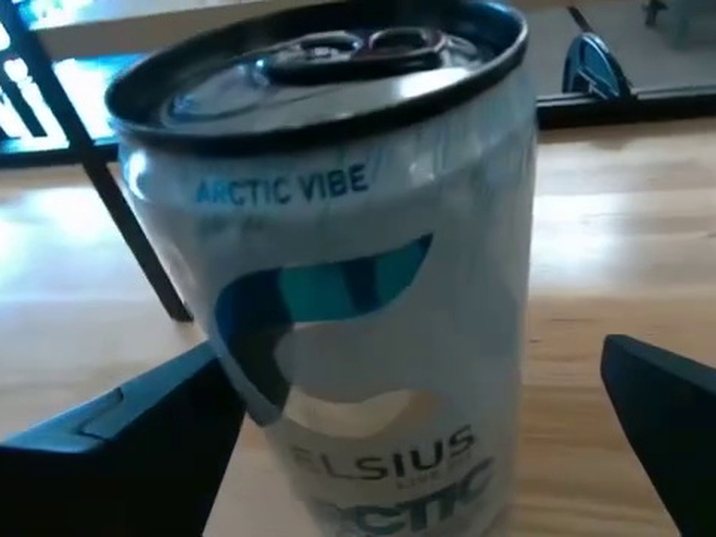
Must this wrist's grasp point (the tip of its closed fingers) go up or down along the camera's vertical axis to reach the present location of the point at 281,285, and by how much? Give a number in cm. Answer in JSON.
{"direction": "up", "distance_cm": 1.7}

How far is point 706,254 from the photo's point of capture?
24.3 cm

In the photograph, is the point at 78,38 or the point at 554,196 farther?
the point at 554,196

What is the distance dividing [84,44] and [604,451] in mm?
243

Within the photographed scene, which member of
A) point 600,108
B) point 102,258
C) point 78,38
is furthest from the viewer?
point 600,108

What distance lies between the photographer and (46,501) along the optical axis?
51 mm

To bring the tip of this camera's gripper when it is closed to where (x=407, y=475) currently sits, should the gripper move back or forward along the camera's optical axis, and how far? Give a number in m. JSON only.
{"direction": "back", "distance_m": 0.017}

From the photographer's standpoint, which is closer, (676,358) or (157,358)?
(676,358)

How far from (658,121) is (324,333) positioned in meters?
0.40

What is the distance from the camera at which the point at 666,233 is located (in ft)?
0.86

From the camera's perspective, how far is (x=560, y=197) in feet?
1.00

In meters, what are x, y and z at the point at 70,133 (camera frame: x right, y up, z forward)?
(-0.114, 0.054, 0.201)

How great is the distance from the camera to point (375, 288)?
0.07m

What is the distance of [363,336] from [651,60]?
3.19 meters

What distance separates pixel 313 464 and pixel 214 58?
76 millimetres

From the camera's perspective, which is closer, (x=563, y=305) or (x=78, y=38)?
(x=78, y=38)

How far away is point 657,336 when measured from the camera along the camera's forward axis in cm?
20.9

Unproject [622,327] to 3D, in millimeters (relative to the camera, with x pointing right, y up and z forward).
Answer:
(123, -27, 216)

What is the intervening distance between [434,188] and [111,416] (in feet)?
0.17

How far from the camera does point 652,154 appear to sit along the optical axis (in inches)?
12.86

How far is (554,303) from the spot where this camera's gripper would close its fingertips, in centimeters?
15.0

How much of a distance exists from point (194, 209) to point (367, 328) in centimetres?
2.8

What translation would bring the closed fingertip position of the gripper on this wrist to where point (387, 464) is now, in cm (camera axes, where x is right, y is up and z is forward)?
(-1.3, -1.7, -2.0)

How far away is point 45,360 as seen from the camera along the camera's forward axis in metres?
0.27

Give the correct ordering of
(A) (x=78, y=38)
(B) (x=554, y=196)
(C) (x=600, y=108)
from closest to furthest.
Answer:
(A) (x=78, y=38), (B) (x=554, y=196), (C) (x=600, y=108)

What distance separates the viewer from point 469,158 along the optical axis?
6.1 centimetres

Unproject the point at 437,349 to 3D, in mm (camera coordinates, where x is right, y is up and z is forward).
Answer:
(13, -13, 75)
